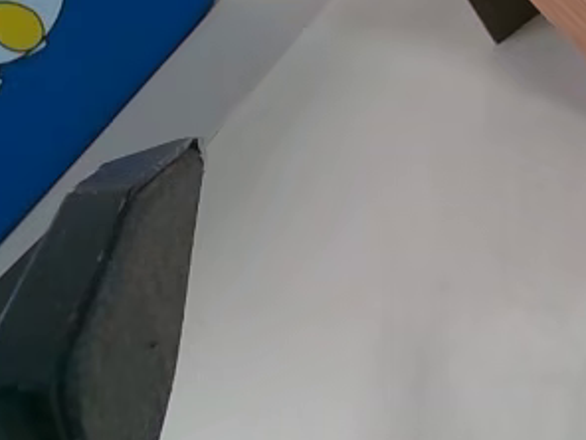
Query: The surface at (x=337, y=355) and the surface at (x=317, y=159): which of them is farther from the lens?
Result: The surface at (x=317, y=159)
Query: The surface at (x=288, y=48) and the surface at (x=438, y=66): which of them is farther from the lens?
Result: The surface at (x=288, y=48)
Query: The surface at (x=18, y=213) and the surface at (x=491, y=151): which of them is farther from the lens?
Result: The surface at (x=18, y=213)
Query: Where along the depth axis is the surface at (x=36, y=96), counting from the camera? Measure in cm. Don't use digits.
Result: Thirty-two centimetres
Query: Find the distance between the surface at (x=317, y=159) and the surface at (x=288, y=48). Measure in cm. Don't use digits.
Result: Eight centimetres
